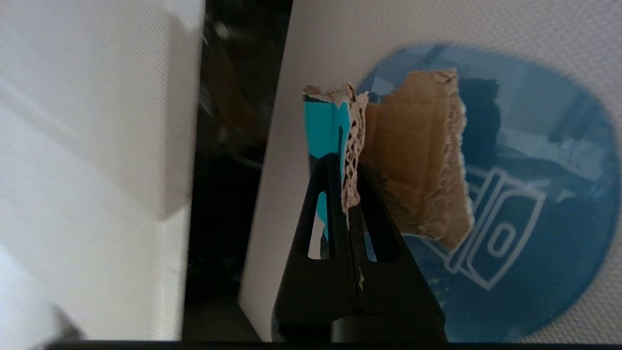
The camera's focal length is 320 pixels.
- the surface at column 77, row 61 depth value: 0.13 meters
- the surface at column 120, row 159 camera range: 0.13 meters
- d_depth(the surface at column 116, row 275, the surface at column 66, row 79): 0.04 meters
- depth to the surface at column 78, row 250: 0.19 meters
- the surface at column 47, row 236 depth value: 0.21 meters
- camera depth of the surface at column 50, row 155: 0.17 meters
